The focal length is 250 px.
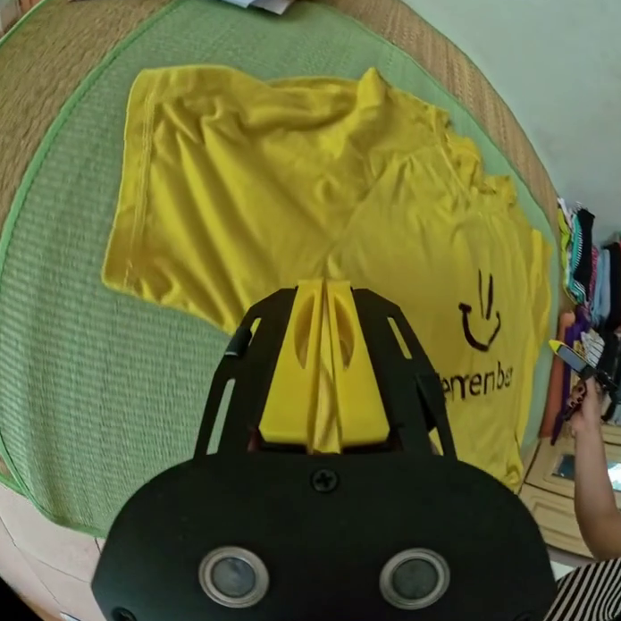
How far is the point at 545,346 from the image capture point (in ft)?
1.462

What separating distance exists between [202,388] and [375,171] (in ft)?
0.775

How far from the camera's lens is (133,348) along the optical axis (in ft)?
0.481

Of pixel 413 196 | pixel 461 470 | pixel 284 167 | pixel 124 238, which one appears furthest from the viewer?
pixel 413 196

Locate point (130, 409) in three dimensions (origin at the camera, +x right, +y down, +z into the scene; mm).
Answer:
(-127, 72, 146)

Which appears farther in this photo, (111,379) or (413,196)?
(413,196)

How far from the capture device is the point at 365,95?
0.644 feet

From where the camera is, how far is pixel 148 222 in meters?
0.137

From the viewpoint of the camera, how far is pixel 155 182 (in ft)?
0.444

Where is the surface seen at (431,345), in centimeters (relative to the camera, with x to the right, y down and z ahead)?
(13.1, 4.0, 25.5)

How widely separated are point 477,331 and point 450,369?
7.2 cm

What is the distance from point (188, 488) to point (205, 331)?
0.433ft

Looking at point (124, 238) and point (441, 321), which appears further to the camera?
point (441, 321)

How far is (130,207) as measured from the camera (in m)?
0.132

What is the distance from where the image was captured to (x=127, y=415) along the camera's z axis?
0.145 meters

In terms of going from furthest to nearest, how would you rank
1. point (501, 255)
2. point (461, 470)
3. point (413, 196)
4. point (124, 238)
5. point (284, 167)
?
point (501, 255) → point (413, 196) → point (284, 167) → point (124, 238) → point (461, 470)

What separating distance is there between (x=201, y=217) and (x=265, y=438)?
0.142 meters

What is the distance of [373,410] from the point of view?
0.223ft

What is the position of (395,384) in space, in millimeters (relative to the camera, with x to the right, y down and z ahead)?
(26, 23, 74)

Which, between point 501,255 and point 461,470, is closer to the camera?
point 461,470

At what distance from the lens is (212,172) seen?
14.9cm

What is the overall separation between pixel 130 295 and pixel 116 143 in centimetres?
10.9

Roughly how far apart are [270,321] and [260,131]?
6.19 inches
